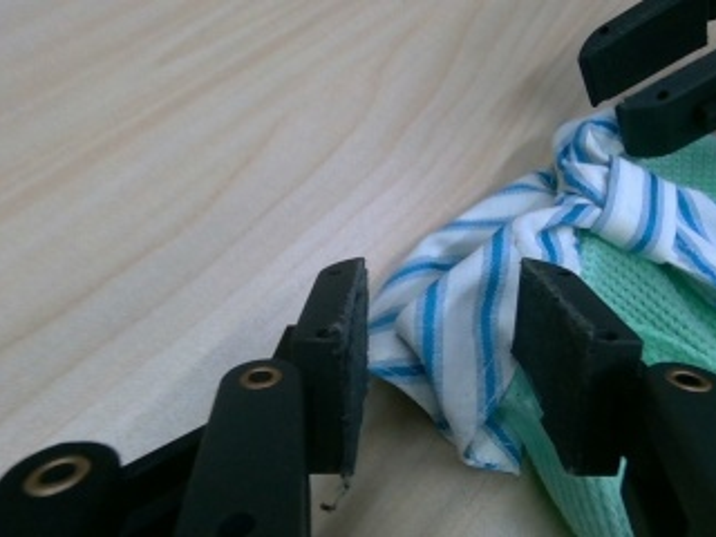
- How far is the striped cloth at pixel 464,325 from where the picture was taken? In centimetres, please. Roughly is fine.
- Around 9 cm.
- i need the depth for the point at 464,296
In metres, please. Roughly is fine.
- Roughly 0.10 m from the viewpoint.
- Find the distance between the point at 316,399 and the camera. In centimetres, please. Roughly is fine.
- Roughly 8 cm.
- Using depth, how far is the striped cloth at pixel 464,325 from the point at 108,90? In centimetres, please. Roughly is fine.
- 14 cm
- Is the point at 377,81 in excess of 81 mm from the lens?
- yes
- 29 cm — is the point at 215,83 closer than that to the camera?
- yes
